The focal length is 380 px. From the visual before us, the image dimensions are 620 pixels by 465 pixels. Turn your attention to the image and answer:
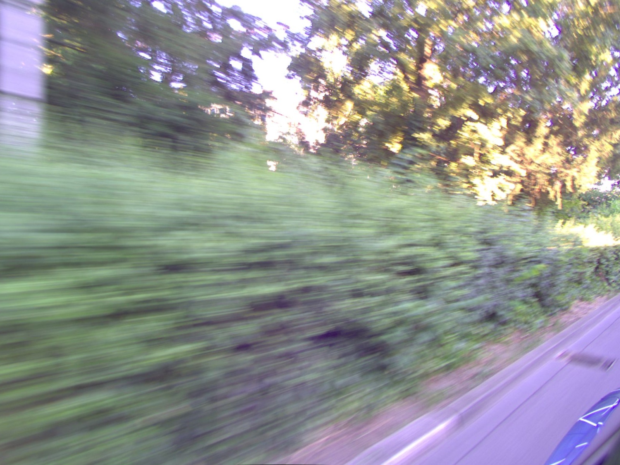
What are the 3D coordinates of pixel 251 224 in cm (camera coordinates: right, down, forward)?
(-38, -5, 246)

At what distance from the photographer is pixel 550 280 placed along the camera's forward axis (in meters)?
6.43

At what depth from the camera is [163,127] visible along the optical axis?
464cm

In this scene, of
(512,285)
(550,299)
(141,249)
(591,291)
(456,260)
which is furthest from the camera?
(591,291)

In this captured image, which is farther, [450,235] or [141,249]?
[450,235]

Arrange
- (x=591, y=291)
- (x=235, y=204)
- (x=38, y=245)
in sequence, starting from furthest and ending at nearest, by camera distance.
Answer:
(x=591, y=291)
(x=235, y=204)
(x=38, y=245)

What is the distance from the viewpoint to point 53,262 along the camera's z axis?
62.8 inches

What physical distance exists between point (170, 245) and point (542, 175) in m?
12.8

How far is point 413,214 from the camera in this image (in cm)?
391

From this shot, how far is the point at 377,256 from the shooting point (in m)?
3.21

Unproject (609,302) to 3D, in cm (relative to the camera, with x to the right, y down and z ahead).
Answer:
(544, 123, 743)

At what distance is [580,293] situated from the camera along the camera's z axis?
297 inches

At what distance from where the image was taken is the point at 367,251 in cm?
281

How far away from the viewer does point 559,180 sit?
464 inches

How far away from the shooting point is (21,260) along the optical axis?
145 cm

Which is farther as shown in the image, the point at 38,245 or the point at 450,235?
the point at 450,235

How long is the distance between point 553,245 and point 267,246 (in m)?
5.28

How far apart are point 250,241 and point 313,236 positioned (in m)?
0.56

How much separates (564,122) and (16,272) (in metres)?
14.1

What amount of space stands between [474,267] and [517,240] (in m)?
0.91

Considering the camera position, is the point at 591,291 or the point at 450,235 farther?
the point at 591,291

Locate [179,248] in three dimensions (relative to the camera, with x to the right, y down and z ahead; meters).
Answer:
(-0.69, 0.08, 1.98)

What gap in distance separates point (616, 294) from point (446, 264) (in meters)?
6.38
